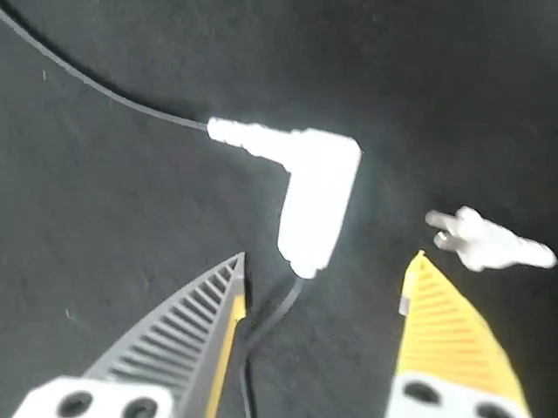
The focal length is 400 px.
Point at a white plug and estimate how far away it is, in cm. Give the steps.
Pixel: (483, 244)
Endpoints: (475, 270), (498, 225)
Apparent size = sqrt((498 - 475)**2 + (270 - 225)**2) = 51 px
Physical size ~ 2.1 cm
Distance from the camera = focal length * physical size / apparent size = 400 * 2.1 / 51 = 16.5 cm
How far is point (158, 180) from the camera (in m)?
0.175
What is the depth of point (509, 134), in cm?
15.4
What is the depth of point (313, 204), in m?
0.154
